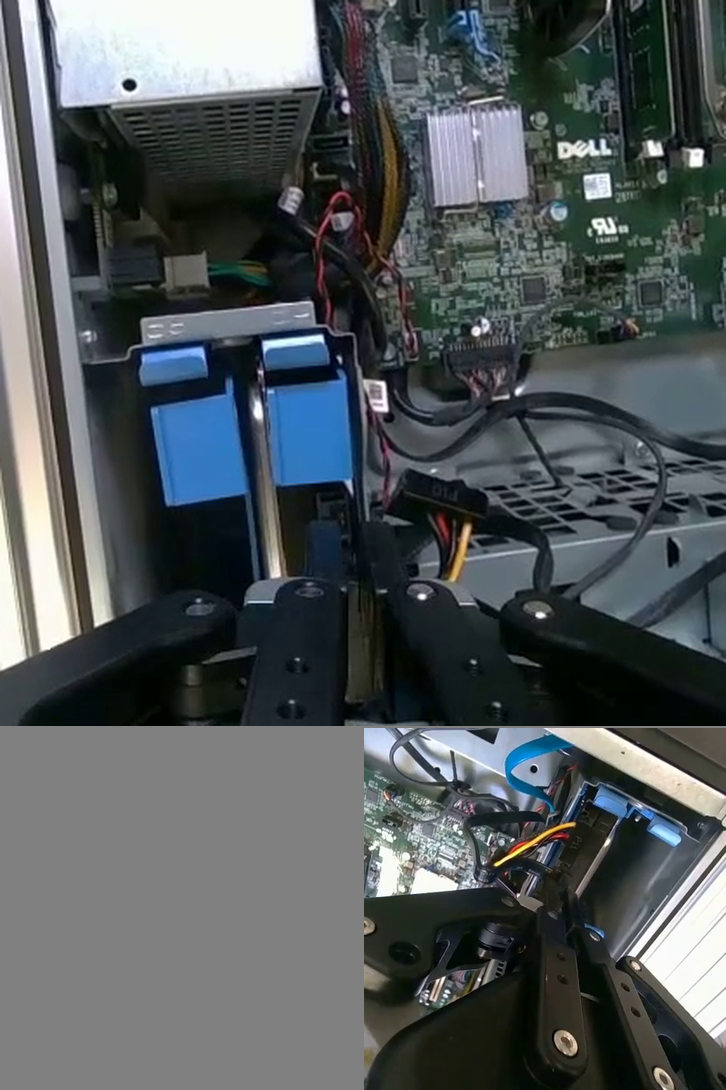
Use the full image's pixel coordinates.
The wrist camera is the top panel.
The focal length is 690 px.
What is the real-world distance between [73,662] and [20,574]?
0.274 metres

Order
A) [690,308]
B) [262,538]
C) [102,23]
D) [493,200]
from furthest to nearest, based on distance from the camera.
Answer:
[690,308] > [493,200] > [262,538] > [102,23]

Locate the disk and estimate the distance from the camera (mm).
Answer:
(310, 424), 179 mm

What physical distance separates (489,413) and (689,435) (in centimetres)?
12.2

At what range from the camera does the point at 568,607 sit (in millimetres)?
113

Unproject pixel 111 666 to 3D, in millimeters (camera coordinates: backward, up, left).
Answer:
(-92, -42, 35)

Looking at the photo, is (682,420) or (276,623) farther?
(682,420)

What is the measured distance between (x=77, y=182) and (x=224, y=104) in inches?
1.80

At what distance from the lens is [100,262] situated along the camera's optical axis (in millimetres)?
180

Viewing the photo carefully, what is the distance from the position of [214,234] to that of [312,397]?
150 millimetres

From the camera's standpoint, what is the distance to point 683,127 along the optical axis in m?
0.331

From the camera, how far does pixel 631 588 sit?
0.858 ft

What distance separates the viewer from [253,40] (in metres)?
0.162

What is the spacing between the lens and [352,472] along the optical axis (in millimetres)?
184

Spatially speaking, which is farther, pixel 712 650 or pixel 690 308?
pixel 690 308

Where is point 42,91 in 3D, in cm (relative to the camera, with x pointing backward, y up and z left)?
(-15.3, 6.4, 7.5)

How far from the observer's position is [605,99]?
1.092 ft

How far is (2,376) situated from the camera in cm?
31.7
